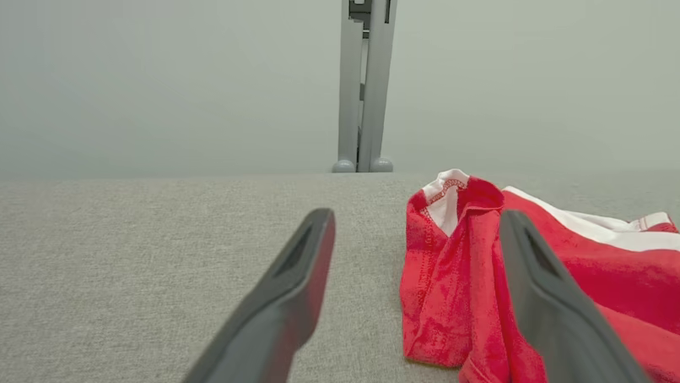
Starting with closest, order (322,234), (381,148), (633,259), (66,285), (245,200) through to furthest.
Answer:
(322,234), (633,259), (66,285), (245,200), (381,148)

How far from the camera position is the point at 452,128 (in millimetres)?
725

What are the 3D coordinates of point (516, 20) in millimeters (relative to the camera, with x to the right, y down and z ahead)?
(287, -280, 641)

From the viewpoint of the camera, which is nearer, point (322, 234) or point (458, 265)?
point (322, 234)

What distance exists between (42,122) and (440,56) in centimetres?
58.8

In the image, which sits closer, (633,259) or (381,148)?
(633,259)

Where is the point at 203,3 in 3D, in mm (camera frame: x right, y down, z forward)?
(-178, -248, 578)

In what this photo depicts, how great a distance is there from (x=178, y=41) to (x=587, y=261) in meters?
0.58

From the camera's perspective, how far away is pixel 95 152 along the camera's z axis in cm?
66.1

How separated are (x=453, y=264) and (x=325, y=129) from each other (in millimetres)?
475

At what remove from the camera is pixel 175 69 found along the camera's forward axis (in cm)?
61.6

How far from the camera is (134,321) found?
24.6 centimetres

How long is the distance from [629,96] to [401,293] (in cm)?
77.3

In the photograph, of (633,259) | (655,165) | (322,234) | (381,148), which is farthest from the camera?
(655,165)

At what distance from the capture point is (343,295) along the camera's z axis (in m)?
0.26

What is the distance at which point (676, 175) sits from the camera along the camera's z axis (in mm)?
470

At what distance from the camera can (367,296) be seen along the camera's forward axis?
0.855 feet

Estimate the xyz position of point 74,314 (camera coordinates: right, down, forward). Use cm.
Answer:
(-14.8, 7.0, 25.0)

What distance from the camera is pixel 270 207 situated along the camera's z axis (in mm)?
358

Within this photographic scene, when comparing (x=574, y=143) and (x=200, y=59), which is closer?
(x=200, y=59)

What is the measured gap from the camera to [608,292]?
0.692 feet

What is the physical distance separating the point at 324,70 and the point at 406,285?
466 mm

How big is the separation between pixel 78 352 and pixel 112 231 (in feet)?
0.36
